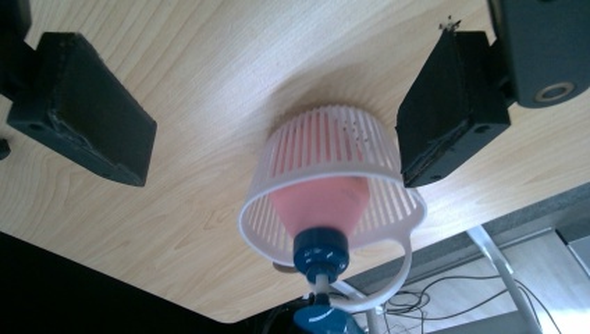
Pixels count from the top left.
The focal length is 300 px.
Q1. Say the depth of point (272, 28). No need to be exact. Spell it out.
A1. two hundred twenty-eight millimetres

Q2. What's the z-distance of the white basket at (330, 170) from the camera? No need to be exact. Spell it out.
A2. one hundred ninety-five millimetres

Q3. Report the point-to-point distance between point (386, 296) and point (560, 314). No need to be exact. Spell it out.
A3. two thousand four hundred fifty-eight millimetres

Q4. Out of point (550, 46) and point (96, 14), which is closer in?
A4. point (550, 46)

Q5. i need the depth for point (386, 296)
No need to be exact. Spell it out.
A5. two hundred ten millimetres

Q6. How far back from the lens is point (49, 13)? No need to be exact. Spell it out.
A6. two hundred twenty-five millimetres

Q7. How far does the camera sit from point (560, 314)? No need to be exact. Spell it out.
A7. one thousand eight hundred eighty-one millimetres

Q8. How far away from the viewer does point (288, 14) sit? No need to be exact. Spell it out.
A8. two hundred twenty-one millimetres

